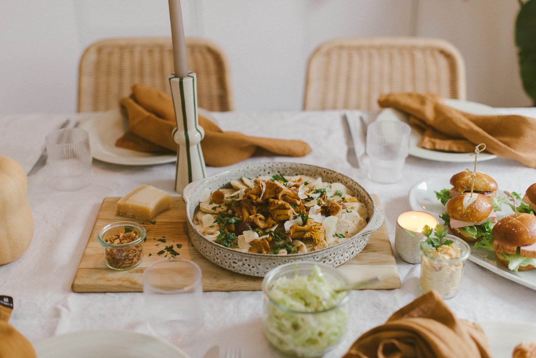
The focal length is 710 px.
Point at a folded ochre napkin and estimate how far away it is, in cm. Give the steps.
Pixel: (213, 144)
Edges: (123, 112), (310, 152)
Size in pixels = sqrt((310 - 123)^2 + (152 - 112)^2) = 191 px
Actual size: about 35.5 cm
Distance = focal length * actual size / size in pixels = 710 * 35.5 / 191 = 132.0 cm
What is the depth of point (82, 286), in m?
0.963
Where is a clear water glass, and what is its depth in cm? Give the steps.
Pixel: (174, 299)
Edges: (170, 258), (178, 344)
Size in pixels = sqrt((178 - 170)^2 + (344 - 258)^2) = 86 px
Actual size: about 10.8 cm
Distance = focal length * actual size / size in pixels = 710 * 10.8 / 86 = 89.2 cm
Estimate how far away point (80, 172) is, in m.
1.243
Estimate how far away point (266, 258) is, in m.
0.938
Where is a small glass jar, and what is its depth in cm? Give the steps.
Pixel: (442, 268)
Edges: (434, 290), (455, 236)
Size in pixels = sqrt((455 - 434)^2 + (290 - 236)^2) = 58 px
Actual size: about 7.5 cm
Distance = focal length * actual size / size in pixels = 710 * 7.5 / 58 = 91.8 cm
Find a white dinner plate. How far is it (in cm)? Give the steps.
Pixel: (112, 132)
Edges: (80, 126), (176, 156)
Size in pixels = sqrt((176 - 80)^2 + (156 - 126)^2) = 101 px
Actual size: about 19.5 cm
Distance = focal length * actual size / size in pixels = 710 * 19.5 / 101 = 137.1 cm
